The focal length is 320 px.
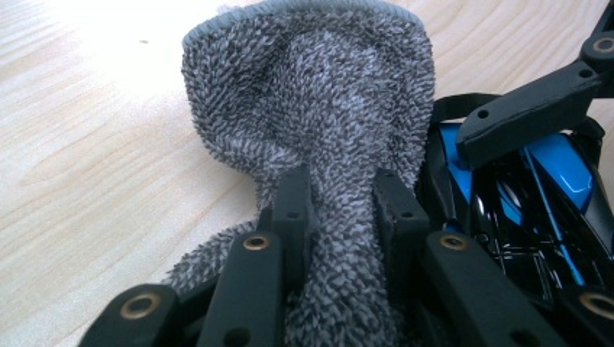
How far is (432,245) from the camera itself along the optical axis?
0.07 meters

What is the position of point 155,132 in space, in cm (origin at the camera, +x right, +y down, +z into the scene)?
(-6.7, -1.8, 13.9)

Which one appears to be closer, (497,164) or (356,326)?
(356,326)

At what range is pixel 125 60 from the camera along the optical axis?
0.16 meters

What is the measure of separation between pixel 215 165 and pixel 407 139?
79 mm

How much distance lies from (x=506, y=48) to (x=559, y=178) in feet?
0.40

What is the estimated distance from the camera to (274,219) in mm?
68

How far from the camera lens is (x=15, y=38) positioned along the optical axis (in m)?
0.16

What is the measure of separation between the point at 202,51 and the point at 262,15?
0.069 ft

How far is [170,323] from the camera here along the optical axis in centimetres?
5.2

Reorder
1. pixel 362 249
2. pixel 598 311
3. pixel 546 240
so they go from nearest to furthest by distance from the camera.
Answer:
pixel 598 311 < pixel 362 249 < pixel 546 240

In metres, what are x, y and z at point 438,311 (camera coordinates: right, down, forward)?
(0.026, 0.028, 0.062)

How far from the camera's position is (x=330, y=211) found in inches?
3.06

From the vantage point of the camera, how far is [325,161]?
8.4 centimetres

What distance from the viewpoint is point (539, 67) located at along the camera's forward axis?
18.7 centimetres

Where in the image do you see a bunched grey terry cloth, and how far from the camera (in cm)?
(319, 109), 8.9 cm

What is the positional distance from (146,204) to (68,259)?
0.101ft

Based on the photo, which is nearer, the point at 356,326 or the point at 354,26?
the point at 356,326
